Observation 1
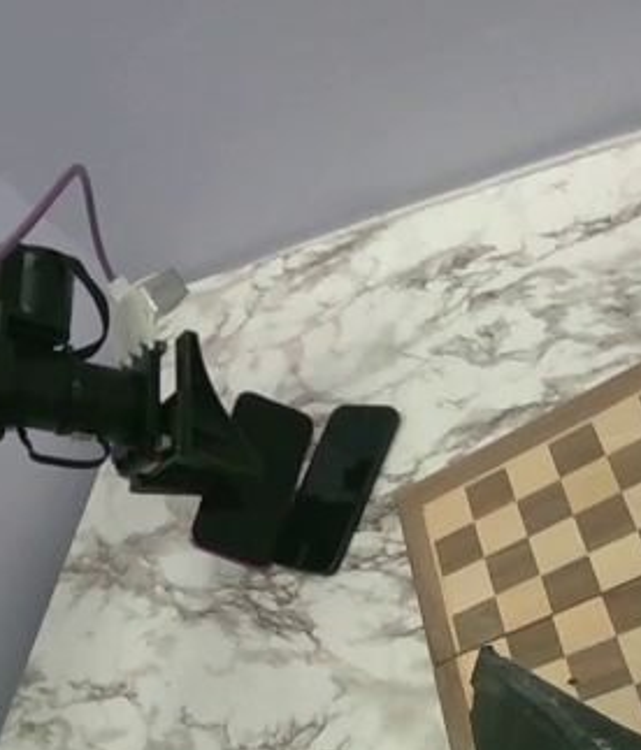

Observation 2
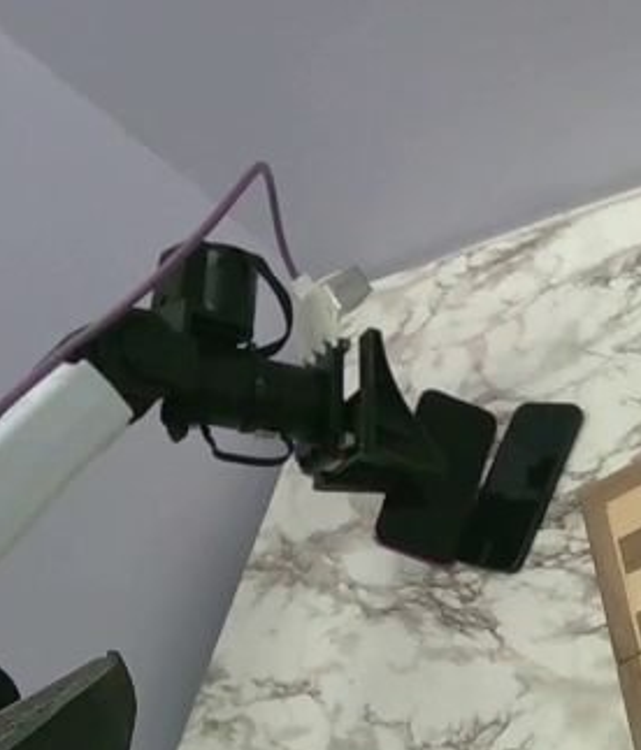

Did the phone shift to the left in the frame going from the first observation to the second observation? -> no
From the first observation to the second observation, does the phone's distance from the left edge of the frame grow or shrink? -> grow
